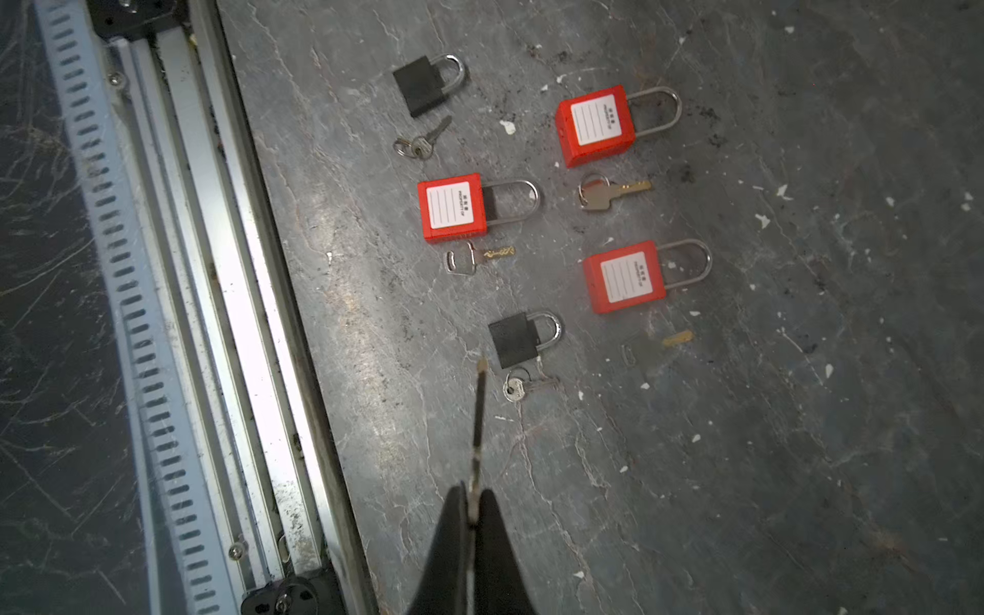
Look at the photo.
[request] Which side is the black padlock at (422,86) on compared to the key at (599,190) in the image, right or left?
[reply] left
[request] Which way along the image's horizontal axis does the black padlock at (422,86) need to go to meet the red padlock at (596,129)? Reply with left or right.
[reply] right
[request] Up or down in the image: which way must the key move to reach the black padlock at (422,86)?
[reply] up
